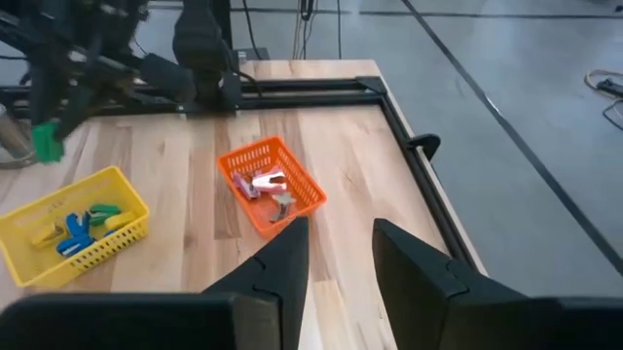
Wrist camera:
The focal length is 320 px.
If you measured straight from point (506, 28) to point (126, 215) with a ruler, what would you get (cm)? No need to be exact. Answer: approx 375 cm
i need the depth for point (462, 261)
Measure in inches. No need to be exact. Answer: Roughly 19 in.
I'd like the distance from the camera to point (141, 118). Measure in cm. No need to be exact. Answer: I'd estimate 61 cm.
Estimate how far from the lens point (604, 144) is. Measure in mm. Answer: Around 2106 mm.
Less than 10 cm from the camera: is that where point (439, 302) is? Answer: yep
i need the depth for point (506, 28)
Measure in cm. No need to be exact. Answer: Looks like 310 cm.
